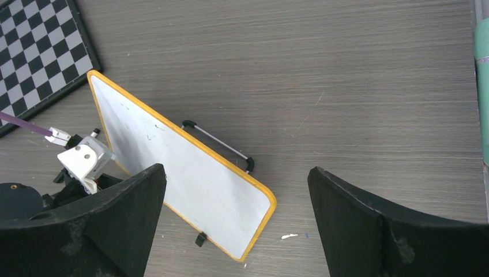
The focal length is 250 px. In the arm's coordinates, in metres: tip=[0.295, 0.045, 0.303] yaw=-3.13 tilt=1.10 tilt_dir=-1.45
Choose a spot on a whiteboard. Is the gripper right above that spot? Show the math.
Whiteboard: pixel (225, 203)
Going straight down, the gripper lands at: (260, 181)
Offset right in the picture ≈ -0.052 m
Offset up in the picture ≈ -0.023 m
Picture right, in the arm's axes = (cos(yaw), sin(yaw)) = (cos(-3.13), sin(-3.13)) = (-1.000, -0.012)
Picture up, in the arm's axes = (-sin(yaw), cos(yaw)) = (0.012, -1.000)
Move = offset right × picture right + offset up × picture up = -0.052 × (-1.000, -0.012) + (-0.023) × (0.012, -1.000) = (0.052, 0.024) m
Target = tip + move = (0.295, 0.045) + (0.052, 0.024) = (0.347, 0.069) m
Distance to move = √(0.052² + 0.024²) = 0.057 m
Lined up (within 0.02 m)? 0.057 ≥ 0.02, so no
